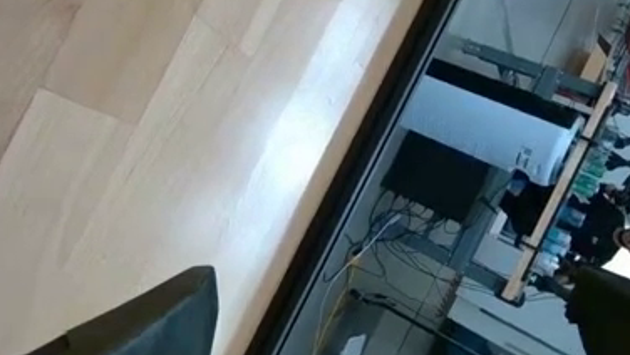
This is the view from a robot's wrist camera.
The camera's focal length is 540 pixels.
[request] Depth-wise, point (582, 96) or point (69, 283): which comes first?
[reply] Point (69, 283)
[request] farther from camera: point (98, 312) than point (588, 129)?
[reply] No
[request] depth of point (24, 342)
Round it.
[reply] 23 centimetres
[request] What's the distance from my viewpoint to point (287, 218)? Round it.
[reply] 38 centimetres
[request] distance camera point (389, 257)
Round it.
[reply] 350 centimetres
